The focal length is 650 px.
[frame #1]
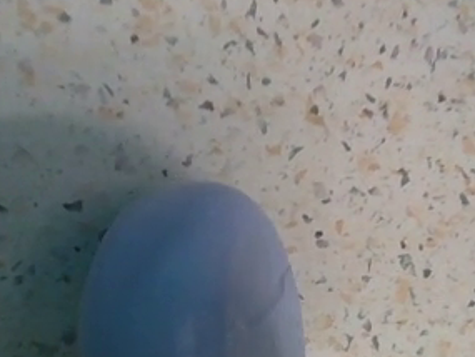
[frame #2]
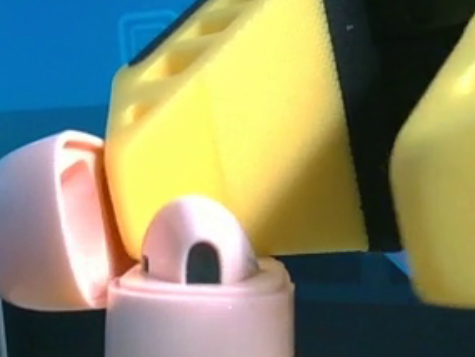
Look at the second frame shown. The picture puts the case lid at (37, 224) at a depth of seven centimetres.
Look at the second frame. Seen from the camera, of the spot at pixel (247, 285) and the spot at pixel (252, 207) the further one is the spot at pixel (252, 207).
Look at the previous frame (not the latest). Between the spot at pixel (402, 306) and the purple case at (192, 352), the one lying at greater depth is the spot at pixel (402, 306).
